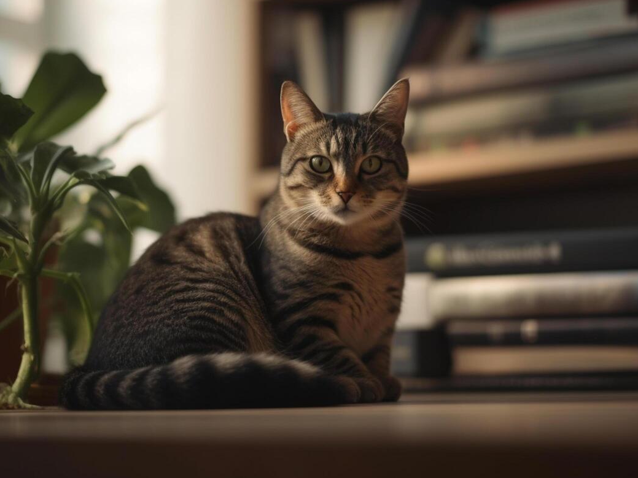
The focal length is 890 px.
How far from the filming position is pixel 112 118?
6.99ft

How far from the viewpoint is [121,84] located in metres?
2.19

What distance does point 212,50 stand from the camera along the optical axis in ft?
6.87

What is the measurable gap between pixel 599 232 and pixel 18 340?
0.91 m

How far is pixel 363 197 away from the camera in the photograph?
1.03 m

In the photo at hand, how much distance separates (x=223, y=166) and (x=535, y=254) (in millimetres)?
837

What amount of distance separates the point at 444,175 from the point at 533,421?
1.16 m

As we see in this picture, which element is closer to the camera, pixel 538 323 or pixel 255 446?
pixel 255 446

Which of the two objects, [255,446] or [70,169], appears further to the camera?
[70,169]

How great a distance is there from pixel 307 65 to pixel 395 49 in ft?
0.68

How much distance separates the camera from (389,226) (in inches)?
42.4

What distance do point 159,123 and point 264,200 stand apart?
1.68 ft

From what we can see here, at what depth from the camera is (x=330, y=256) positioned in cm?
103

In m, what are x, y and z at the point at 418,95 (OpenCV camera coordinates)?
(0.19, -0.27, 1.68)

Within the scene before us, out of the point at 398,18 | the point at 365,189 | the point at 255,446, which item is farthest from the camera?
the point at 398,18

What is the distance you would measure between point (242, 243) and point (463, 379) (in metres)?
0.58

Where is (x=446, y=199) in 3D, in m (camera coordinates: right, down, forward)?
(0.27, -0.08, 1.89)

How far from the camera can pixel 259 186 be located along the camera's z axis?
1.76 meters

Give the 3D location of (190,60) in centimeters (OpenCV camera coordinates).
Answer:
(-31, -43, 211)

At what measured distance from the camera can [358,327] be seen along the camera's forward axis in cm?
104

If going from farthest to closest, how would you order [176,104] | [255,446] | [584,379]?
[176,104] > [584,379] > [255,446]

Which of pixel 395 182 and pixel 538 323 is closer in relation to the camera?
pixel 395 182

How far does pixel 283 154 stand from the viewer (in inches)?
45.6
